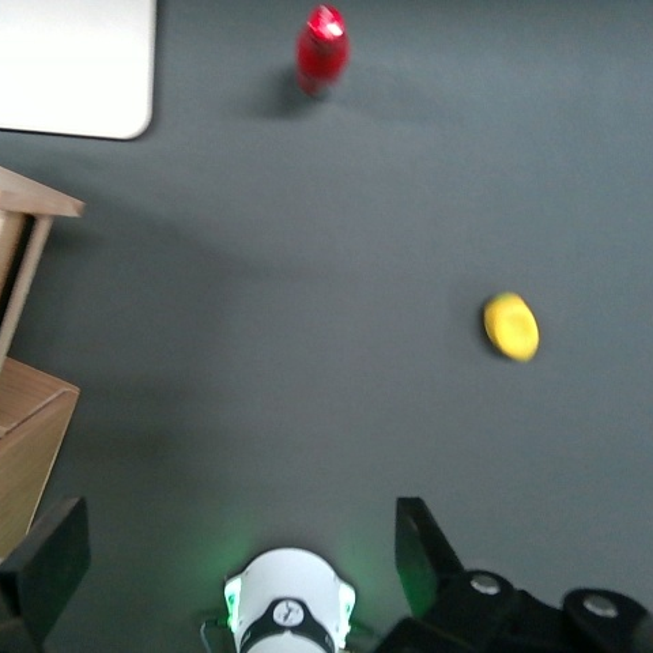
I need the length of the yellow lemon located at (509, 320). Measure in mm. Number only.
86
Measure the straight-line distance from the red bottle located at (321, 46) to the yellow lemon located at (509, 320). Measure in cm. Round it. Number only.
38
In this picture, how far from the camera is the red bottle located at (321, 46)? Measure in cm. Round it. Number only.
46
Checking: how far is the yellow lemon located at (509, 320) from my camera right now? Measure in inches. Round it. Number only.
25
